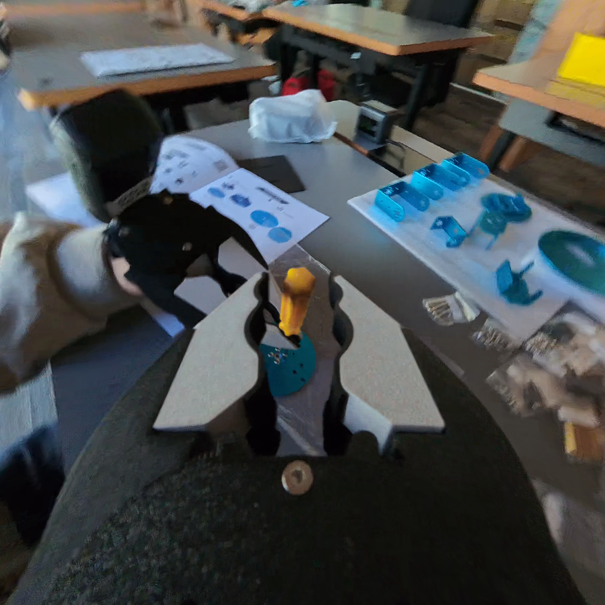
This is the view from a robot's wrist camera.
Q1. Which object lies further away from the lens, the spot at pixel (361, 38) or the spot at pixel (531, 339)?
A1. spot at pixel (361, 38)

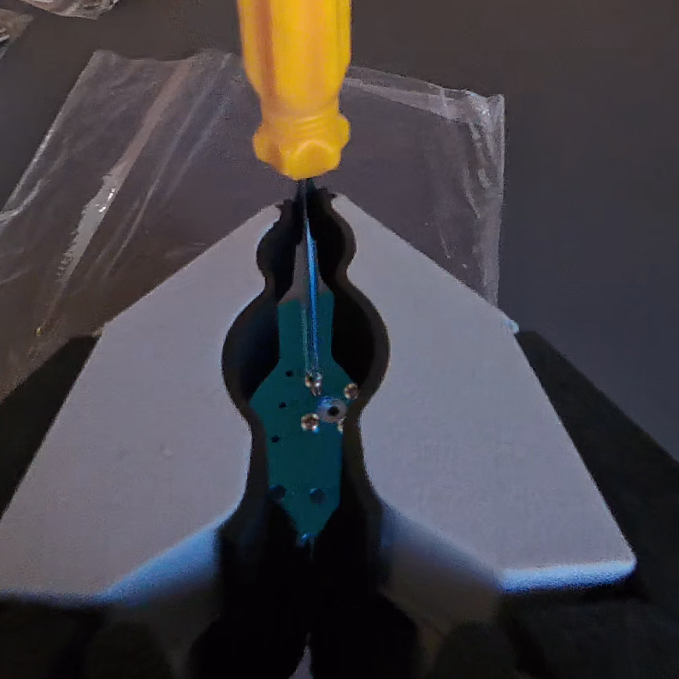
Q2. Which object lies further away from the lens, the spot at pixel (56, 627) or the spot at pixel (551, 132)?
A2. spot at pixel (551, 132)

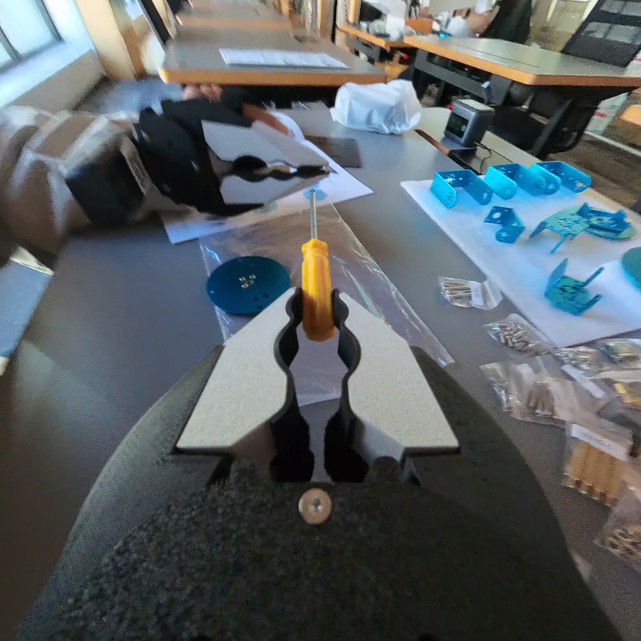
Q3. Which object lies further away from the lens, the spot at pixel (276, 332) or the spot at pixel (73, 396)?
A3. spot at pixel (73, 396)

